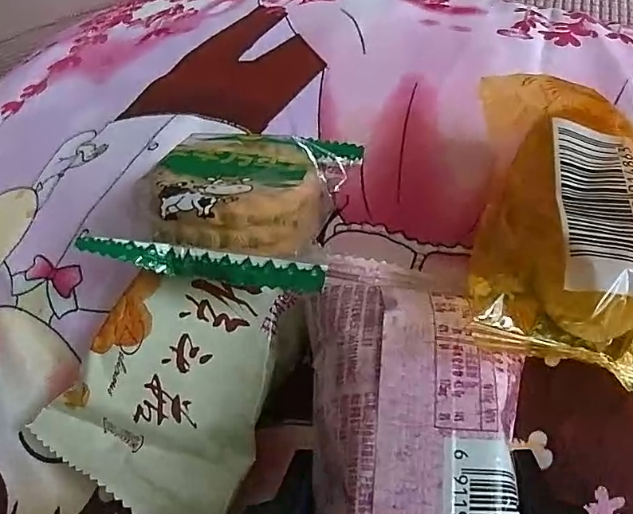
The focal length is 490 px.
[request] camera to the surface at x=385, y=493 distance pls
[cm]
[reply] approx. 8.2 cm
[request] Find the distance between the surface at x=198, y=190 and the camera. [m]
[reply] approx. 0.123 m
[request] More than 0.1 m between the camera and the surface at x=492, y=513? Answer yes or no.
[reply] no
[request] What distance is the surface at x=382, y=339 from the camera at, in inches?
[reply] approx. 3.8 in
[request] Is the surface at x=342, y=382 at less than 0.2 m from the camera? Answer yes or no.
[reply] yes
